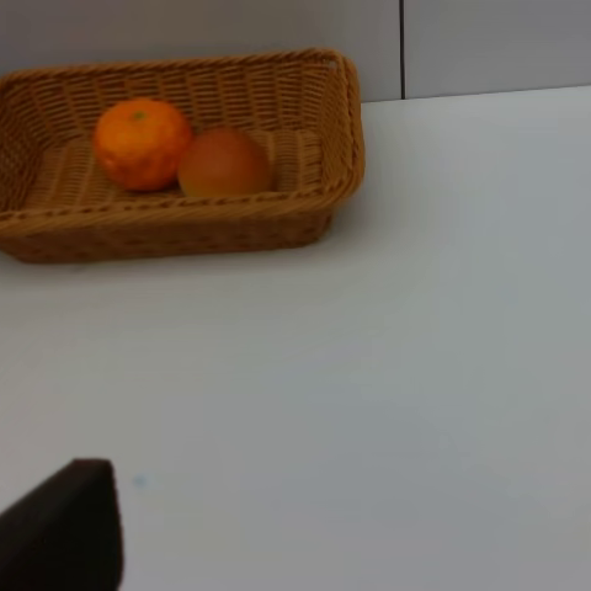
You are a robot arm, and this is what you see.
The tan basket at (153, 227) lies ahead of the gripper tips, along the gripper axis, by 39cm.
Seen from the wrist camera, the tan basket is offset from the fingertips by 14cm left.
